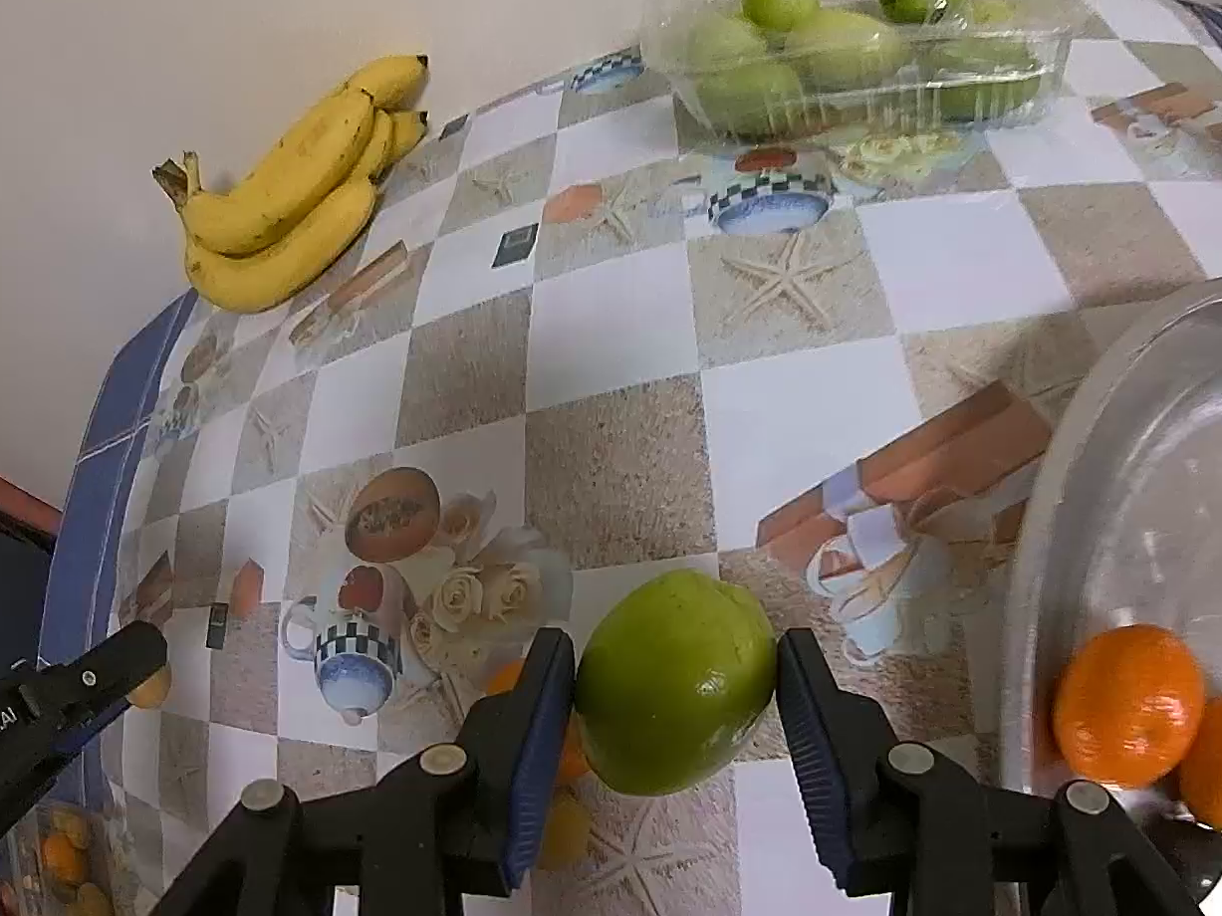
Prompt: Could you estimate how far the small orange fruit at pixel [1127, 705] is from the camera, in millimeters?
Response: 101mm.

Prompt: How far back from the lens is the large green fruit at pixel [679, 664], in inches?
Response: 4.2in.

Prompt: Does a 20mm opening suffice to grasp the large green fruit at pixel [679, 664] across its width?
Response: No.

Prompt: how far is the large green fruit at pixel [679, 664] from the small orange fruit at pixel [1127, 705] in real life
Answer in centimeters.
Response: 10.1cm.

